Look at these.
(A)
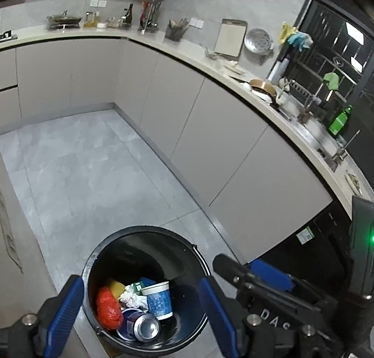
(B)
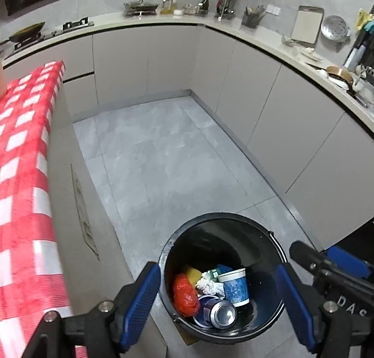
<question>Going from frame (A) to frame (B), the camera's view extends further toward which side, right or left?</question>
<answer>left</answer>
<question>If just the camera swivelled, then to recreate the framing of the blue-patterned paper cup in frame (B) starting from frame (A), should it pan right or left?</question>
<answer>left</answer>
